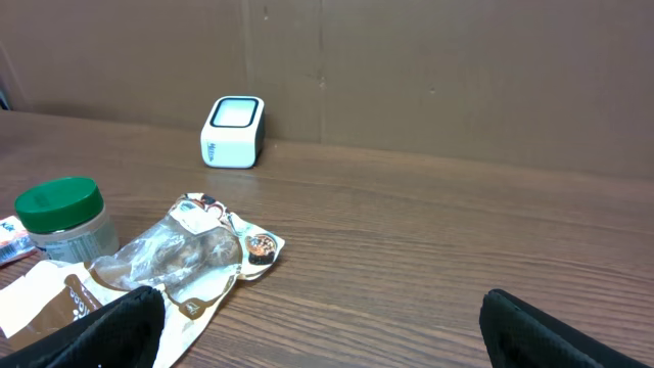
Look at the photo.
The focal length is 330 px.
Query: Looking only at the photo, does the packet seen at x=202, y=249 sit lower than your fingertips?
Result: No.
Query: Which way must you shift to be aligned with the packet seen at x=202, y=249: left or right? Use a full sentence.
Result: In the photo, the packet seen at x=202, y=249 is found to the left of the gripper.
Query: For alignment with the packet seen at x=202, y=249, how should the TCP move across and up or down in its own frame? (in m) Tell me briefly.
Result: Go 0.121 meters to the left and 0.125 meters down.
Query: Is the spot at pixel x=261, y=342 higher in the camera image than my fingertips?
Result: No.
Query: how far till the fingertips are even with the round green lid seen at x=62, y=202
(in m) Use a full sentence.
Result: Along the tool axis, the round green lid seen at x=62, y=202 sits beyond the tool tip by 0.194 meters.
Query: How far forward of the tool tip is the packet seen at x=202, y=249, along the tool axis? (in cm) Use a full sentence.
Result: For the fingertips to be even with the packet seen at x=202, y=249, the arm must advance 19.8 centimeters.
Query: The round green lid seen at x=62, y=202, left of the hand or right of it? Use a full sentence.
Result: Aligning the TCP with the round green lid seen at x=62, y=202 requires a shift to the left.
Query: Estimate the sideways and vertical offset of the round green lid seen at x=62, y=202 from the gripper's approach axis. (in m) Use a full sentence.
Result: Move the gripper 0.242 meters to the left and 0.071 meters down.
